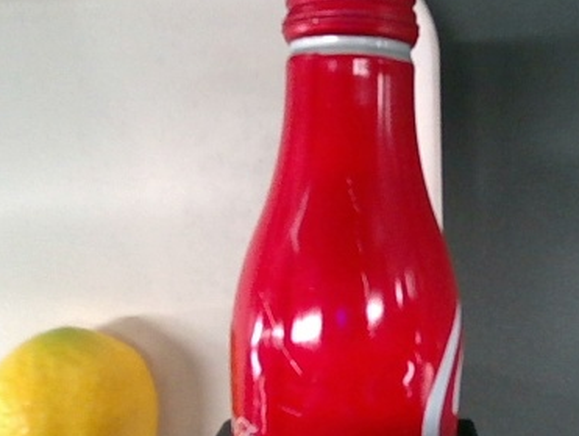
### How far apart, point to point, are the spot at column 434, row 27 and the tray seen at column 60, row 102?
A: 0.273m
B: 0.189m
C: 0.131m
D: 0.091m
C

### what's the gap in depth from the spot at column 358, row 224 to the spot at column 434, row 27
A: 0.187m
B: 0.087m
B

### What's the distance from my viewpoint to the tray seen at column 60, row 102?
A: 0.366m
B: 0.223m
C: 0.083m
D: 0.136m
B

### How do the spot at column 272, row 275 and the spot at column 99, row 311 compare, which is closer to the camera?
A: the spot at column 99, row 311
B: the spot at column 272, row 275
B

### Compare the spot at column 353, row 133 with the spot at column 106, row 405: which one is closer to the camera?
A: the spot at column 106, row 405
B: the spot at column 353, row 133
B

### What is the direct line distance between the spot at column 106, row 405 and the spot at column 99, row 311?
A: 0.045m
B: 0.093m
C: 0.022m
D: 0.193m
A

### Checking: how far is the spot at column 353, row 344 from my camera right now?
A: 0.045m
B: 0.108m
C: 0.168m
D: 0.070m
B

